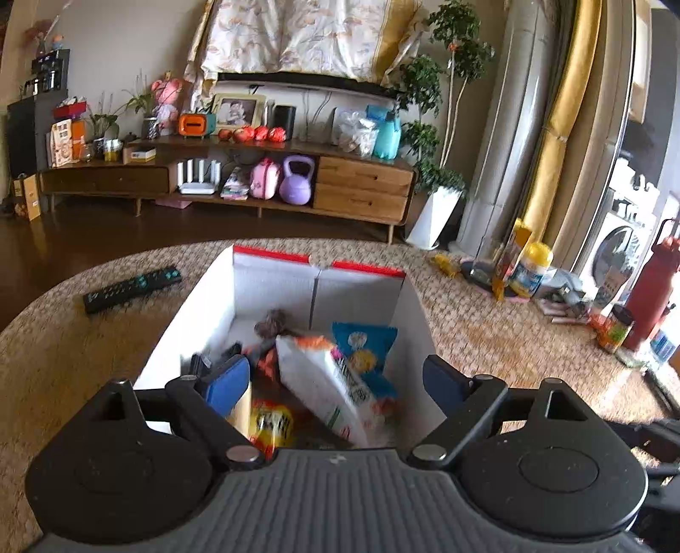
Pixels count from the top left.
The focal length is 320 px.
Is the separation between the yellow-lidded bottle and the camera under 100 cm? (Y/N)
Y
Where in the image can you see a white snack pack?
(327,383)
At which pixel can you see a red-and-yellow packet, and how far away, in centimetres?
(272,421), 23.2 cm
